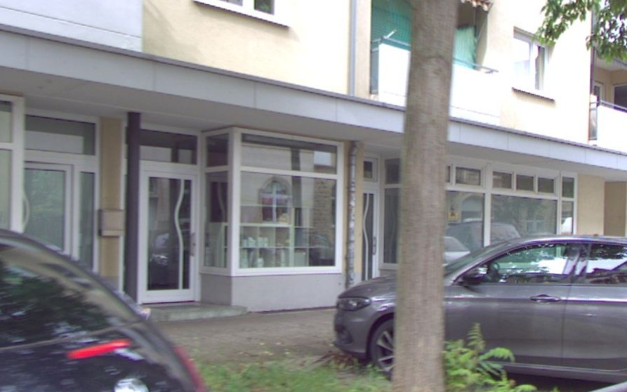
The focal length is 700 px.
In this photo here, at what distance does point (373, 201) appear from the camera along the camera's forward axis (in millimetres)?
14651

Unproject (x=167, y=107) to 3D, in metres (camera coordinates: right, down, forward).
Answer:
(-2.08, -1.20, 9.96)

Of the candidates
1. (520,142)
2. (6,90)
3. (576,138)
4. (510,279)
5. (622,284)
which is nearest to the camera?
(622,284)

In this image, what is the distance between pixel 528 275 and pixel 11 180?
639 centimetres

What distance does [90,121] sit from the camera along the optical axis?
34.5 feet

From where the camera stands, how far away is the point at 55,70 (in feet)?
25.5

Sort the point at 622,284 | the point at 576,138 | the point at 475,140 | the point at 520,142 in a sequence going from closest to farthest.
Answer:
the point at 622,284, the point at 475,140, the point at 520,142, the point at 576,138

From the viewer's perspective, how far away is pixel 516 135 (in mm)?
13864

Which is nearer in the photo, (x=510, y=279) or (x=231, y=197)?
(x=510, y=279)

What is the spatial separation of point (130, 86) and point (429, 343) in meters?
4.66

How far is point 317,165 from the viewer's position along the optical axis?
13147 mm

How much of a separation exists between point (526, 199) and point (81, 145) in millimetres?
10685

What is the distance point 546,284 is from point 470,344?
89 cm

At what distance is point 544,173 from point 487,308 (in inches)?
456

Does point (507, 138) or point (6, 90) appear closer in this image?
point (6, 90)

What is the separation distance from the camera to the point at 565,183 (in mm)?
18523

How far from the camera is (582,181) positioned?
68.7ft

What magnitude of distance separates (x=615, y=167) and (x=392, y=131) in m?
8.44

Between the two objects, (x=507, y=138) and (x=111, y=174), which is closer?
(x=111, y=174)

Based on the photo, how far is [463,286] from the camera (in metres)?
6.69

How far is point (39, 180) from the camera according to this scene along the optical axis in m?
10.1

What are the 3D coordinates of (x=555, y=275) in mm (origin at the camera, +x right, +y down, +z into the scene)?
(2231, 715, 6446)

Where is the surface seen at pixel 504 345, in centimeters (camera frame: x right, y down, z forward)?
(180, 136, 654)
